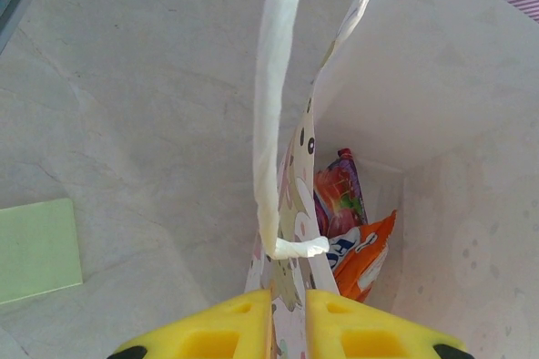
> With respect to the green note seen at (39, 249), does a rightward slide of the gripper in the camera image move it away from it or toward it?
away from it
> To push the orange snack seen at (357, 254) off the nearer of the photo's left and right edges, which side of it do I poke, left or right?
left
> To carry the green note seen at (39, 249) over to the orange snack seen at (357, 254), should the arm head toward the left side of the frame?
no
